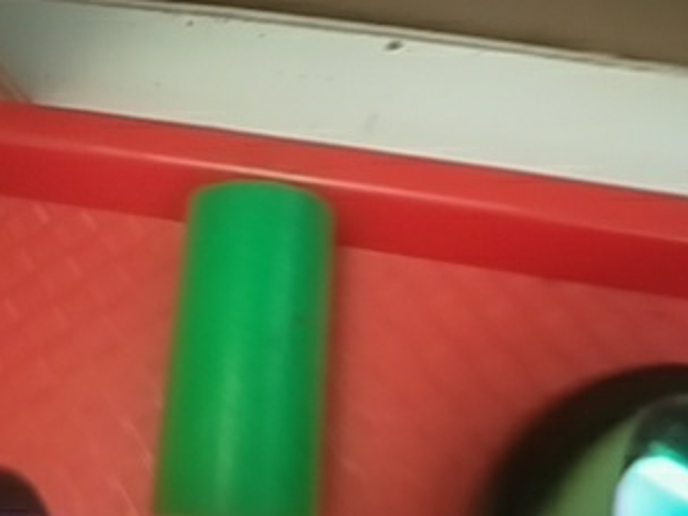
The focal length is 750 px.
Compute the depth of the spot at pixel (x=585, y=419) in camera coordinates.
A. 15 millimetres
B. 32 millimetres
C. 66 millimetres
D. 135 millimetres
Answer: D. 135 millimetres
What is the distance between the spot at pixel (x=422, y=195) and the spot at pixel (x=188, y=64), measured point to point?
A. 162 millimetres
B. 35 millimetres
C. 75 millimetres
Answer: C. 75 millimetres
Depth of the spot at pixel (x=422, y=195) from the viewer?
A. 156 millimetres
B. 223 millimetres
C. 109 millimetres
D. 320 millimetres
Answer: A. 156 millimetres
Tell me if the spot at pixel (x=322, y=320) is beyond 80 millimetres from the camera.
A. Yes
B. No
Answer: A. Yes
